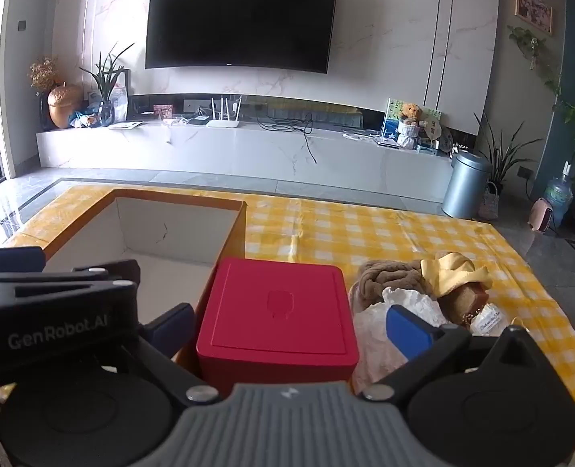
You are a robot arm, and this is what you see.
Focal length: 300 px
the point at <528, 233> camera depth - 163.9 cm
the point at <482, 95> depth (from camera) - 164.0 cm
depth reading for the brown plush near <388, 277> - 39.3 cm
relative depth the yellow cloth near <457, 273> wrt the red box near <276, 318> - 14.0 cm
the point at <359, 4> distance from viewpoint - 143.5 cm
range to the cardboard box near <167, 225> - 42.0 cm
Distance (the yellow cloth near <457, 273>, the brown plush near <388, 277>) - 10.5 cm
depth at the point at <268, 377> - 20.4 cm
